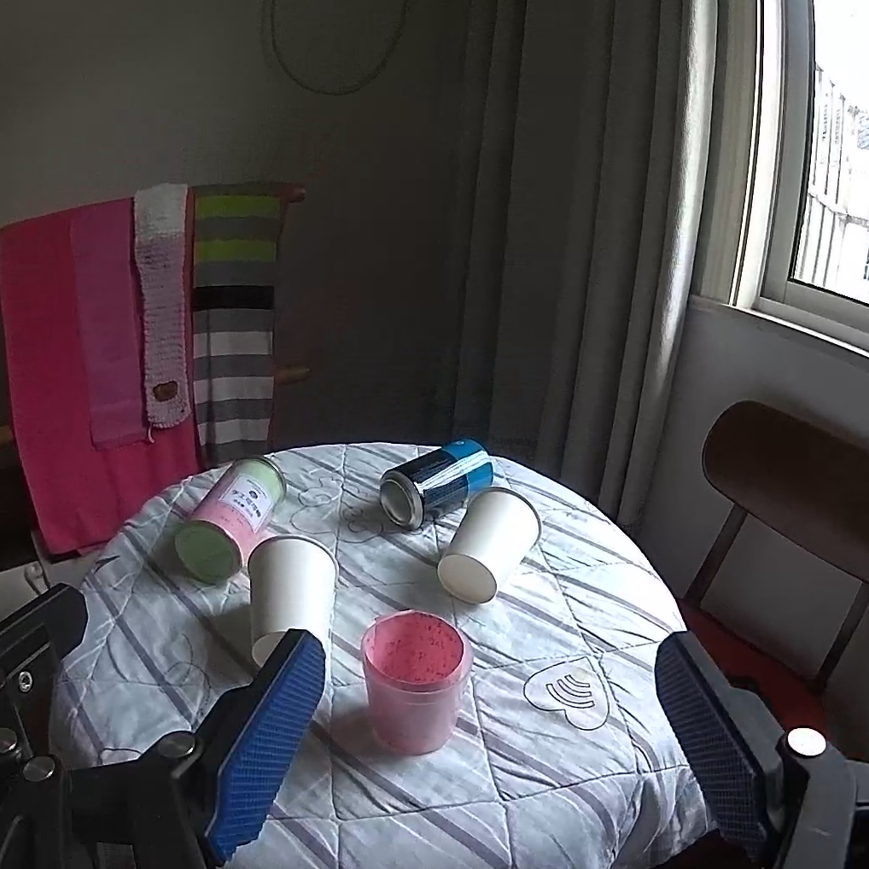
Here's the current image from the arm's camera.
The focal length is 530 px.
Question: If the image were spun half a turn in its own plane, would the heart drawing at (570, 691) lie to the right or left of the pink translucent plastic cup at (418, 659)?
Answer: left

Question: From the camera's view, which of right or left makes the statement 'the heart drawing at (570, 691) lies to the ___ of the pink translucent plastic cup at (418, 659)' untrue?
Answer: left

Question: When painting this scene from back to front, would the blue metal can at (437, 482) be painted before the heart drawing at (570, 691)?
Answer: yes

